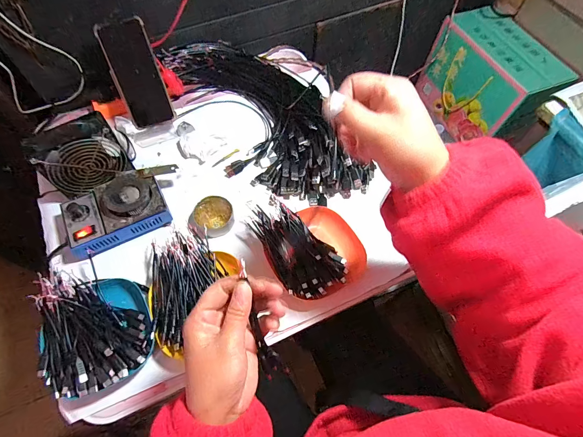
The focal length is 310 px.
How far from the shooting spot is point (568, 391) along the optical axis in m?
0.215

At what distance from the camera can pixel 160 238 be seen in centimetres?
48.3

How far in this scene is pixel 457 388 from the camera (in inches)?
18.89

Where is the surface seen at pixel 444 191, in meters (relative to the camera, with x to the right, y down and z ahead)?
(0.125, -0.021, 0.263)

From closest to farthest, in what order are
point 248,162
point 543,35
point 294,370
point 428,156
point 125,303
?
point 428,156 < point 125,303 < point 294,370 < point 248,162 < point 543,35

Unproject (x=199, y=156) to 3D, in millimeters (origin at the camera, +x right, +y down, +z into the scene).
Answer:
(-170, -113, 579)

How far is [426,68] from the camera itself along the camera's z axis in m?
1.013

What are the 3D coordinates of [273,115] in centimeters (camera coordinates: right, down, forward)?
(-3.7, -20.1, 62.9)

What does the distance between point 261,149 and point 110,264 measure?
321 millimetres

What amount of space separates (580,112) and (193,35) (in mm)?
771

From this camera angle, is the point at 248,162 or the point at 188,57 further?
the point at 188,57

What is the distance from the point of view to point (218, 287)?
288 millimetres

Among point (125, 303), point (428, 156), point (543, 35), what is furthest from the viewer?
point (543, 35)

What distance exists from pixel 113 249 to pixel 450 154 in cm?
46.0

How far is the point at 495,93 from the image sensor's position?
0.837 metres

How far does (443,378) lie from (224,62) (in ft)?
2.374

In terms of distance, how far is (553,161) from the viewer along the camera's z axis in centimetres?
66.5

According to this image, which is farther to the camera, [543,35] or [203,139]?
[543,35]

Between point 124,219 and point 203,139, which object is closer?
point 124,219

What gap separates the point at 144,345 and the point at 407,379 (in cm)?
41.2

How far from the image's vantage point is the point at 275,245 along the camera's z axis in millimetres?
461

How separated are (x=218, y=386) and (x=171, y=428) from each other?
5.2cm

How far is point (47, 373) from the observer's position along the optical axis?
371 millimetres
